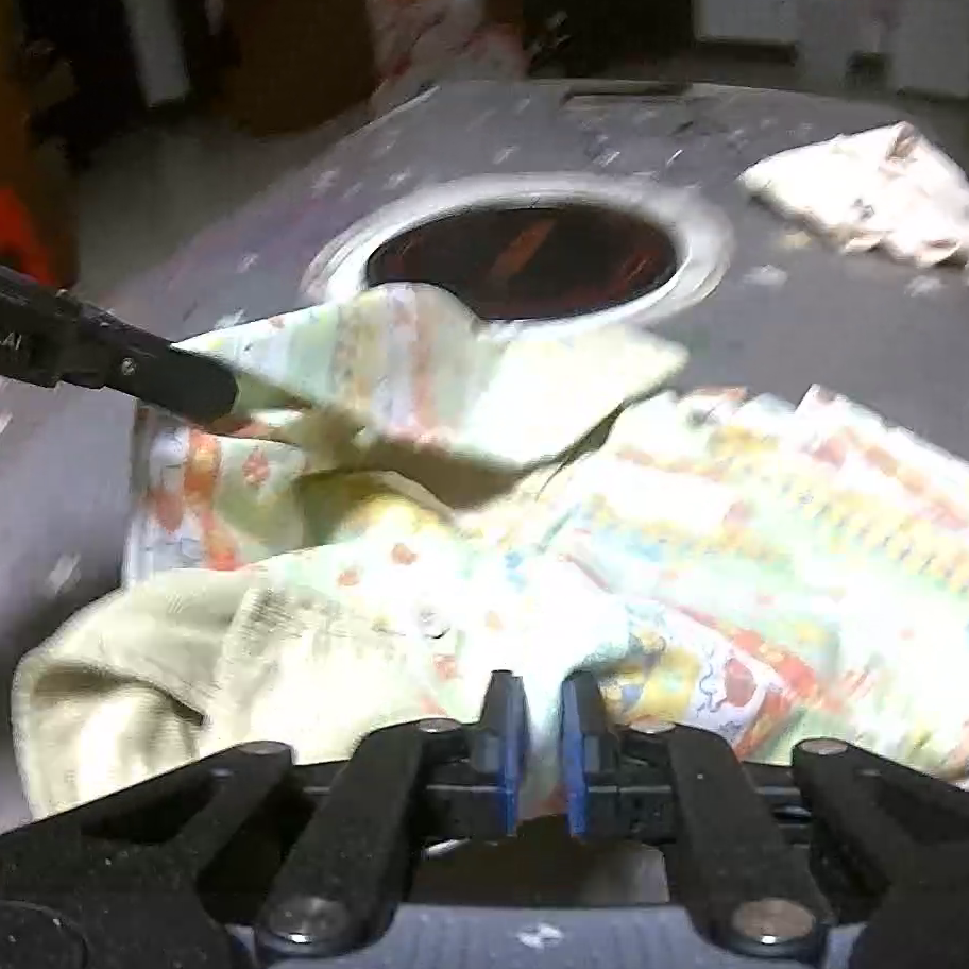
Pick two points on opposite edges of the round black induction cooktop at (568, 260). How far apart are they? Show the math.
Actual span ≈ 23.3 cm
Opposite edges: (365, 268), (678, 257)
Apparent span = √((678 - 365)² + (268 - 257)²) = 313 px
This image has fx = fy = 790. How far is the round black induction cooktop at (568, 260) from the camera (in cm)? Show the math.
Distance from the camera = focal length × actual span / apparent span = 790 × 23.3 / 313 = 58.8 cm
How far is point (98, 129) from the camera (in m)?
4.023
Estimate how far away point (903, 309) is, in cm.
47.2
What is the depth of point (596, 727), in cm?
10.8
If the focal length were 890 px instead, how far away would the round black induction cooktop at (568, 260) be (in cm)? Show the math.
Distance from the camera = focal length × actual span / apparent span = 890 × 23.3 / 313 = 66.3 cm
